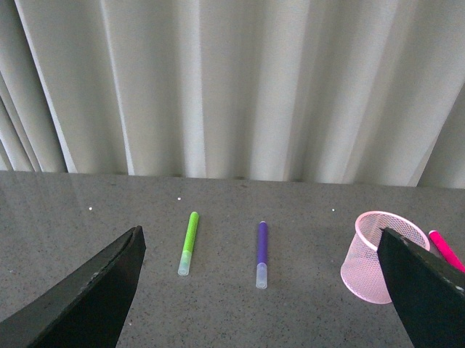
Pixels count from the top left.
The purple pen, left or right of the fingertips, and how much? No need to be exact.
Maybe 4 cm to the right.
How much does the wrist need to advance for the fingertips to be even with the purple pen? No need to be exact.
Close to 23 cm.
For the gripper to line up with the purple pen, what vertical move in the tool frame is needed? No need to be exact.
Looks like 27 cm down.
